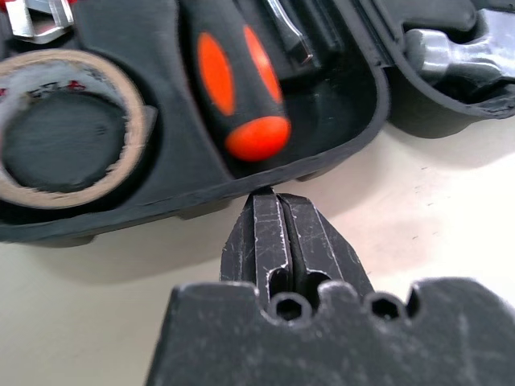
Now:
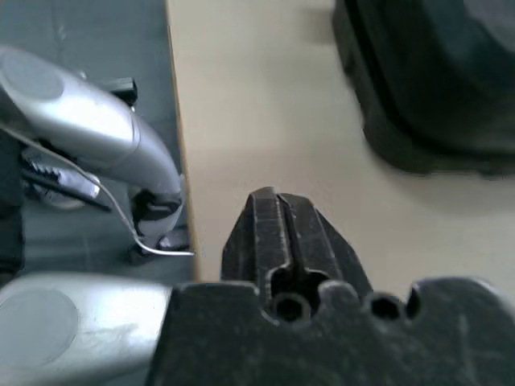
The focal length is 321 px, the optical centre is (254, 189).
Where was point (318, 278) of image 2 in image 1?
on the gripper
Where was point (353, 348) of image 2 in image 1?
on the gripper
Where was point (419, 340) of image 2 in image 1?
on the gripper
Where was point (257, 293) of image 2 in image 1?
on the gripper
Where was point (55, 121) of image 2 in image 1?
out of view
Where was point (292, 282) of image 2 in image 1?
on the gripper
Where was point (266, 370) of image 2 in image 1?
on the gripper
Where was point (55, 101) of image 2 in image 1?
out of view
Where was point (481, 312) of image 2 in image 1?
on the gripper
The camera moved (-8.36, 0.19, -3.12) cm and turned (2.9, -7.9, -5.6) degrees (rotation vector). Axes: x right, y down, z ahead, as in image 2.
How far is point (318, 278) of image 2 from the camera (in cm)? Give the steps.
In image 1: it moves with the camera, so can't triangulate
Depth by eye ~ 6.4 cm
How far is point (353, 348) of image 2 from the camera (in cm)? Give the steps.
In image 1: it moves with the camera, so can't triangulate
Depth by eye ~ 5.0 cm
